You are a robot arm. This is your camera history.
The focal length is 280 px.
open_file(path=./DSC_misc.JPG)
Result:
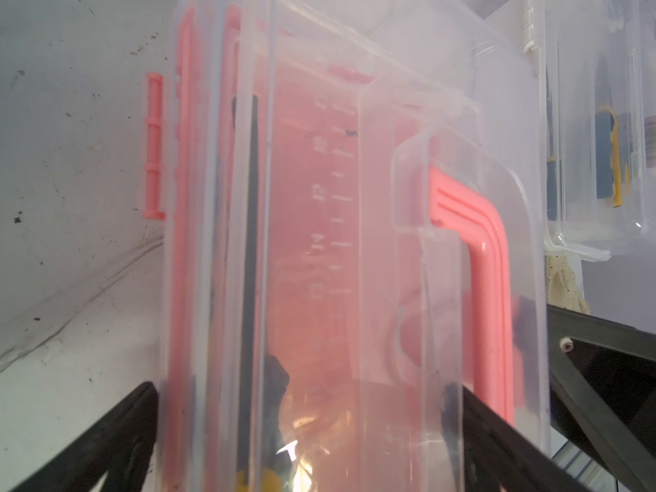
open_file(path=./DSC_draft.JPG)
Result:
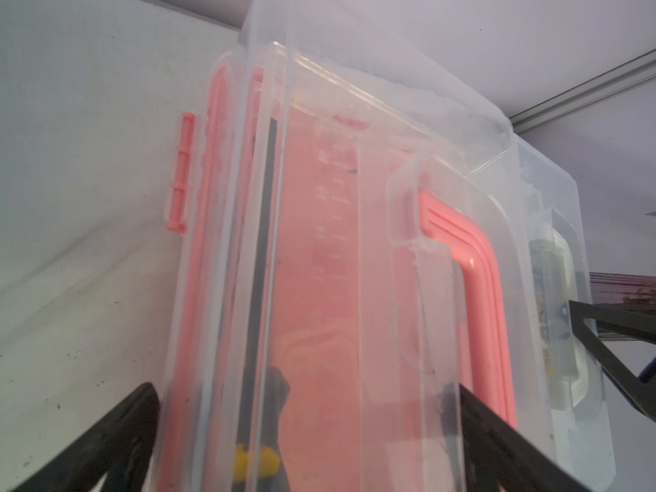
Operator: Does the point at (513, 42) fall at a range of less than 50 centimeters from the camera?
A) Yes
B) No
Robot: A
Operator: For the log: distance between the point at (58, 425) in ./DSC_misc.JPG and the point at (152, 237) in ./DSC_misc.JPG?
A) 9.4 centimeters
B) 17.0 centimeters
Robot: A
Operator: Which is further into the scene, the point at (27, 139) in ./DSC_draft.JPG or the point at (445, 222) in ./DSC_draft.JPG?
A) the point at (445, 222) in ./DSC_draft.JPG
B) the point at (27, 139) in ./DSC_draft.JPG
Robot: B
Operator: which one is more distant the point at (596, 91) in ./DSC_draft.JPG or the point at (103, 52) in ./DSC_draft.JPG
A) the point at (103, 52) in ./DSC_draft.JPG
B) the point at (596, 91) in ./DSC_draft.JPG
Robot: B
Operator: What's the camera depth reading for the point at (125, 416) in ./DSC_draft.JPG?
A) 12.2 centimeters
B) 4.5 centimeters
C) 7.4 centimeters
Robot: C
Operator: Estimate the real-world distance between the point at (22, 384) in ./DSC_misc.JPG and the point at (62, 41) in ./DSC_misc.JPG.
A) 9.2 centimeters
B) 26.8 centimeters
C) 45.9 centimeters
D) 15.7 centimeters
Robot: D
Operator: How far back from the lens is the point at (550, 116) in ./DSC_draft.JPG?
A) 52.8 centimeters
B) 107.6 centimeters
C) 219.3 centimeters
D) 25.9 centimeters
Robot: A
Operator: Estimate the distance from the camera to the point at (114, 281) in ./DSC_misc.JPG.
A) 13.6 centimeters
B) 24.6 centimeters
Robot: A
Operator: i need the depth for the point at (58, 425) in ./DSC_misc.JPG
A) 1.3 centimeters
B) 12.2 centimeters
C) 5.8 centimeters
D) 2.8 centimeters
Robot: B
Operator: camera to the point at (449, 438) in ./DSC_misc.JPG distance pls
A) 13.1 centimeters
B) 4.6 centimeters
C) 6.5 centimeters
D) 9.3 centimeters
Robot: D
